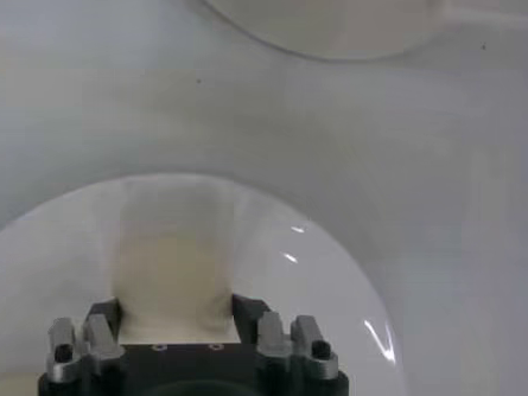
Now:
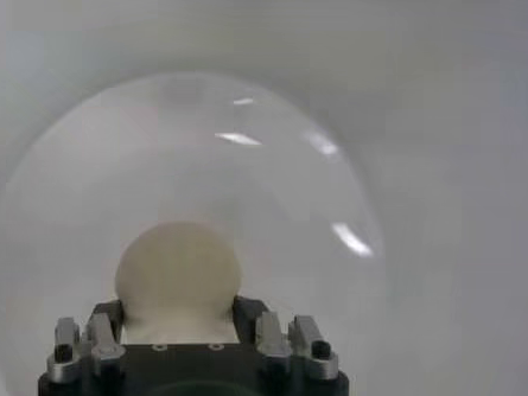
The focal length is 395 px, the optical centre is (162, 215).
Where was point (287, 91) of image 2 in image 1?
[301, 189]
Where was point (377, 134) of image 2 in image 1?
[409, 246]
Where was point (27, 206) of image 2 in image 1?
out of view
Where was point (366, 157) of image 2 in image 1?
[392, 274]
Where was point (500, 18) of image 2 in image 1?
out of view
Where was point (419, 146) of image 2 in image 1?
[458, 262]
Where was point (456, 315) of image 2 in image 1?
out of view
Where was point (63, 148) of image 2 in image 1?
[0, 263]
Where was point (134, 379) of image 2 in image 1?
on the gripper
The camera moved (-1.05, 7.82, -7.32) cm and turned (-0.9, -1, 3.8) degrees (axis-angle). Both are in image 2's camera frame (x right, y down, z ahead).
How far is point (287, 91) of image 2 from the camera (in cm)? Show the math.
Match in image 1: (301, 189)
Lens distortion: small
Without the rotation = (301, 189) rotated by (0.9, 1, -3.8) degrees = (307, 173)
Parallax in y = 173 - 91 = 82 px
Pixels from centre = 173 - 215 = -42 px
Depth = (focal length * move down - pixels from centre * move ahead) / parallax = (395 * 7.82 - (-42) * (-7.32)) / 82 = (3088.9 - 307.44) / 82 = 2781.46 / 82 = 33.9 cm
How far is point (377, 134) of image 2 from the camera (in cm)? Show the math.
Match in image 1: (409, 246)
Lens distortion: small
Without the rotation = (409, 246) rotated by (0.9, 1, -3.8) degrees = (420, 223)
Parallax in y = 223 - 134 = 89 px
Pixels from centre = 223 - 215 = 8 px
Depth = (focal length * move down - pixels from centre * move ahead) / parallax = (395 * 7.82 - 8 * (-7.32)) / 89 = (3088.9 - (-58.56)) / 89 = 3147.46 / 89 = 35.4 cm
